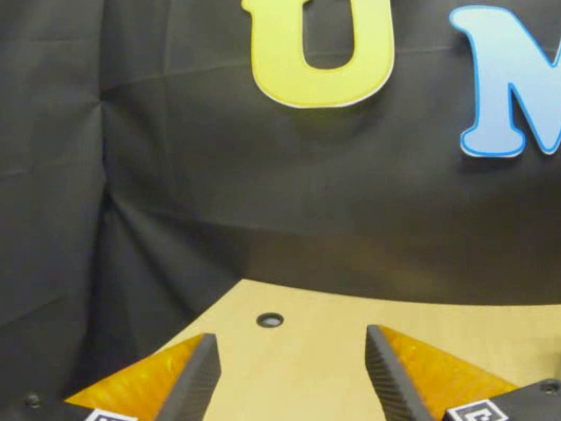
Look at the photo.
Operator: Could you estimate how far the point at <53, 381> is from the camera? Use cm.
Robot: That's 73.8 cm.
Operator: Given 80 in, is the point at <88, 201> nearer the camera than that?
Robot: Yes.
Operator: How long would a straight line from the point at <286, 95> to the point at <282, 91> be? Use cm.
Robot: About 1.4 cm, straight-line.
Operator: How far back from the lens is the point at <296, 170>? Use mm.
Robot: Maybe 715 mm.
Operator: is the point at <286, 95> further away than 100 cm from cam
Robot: No.
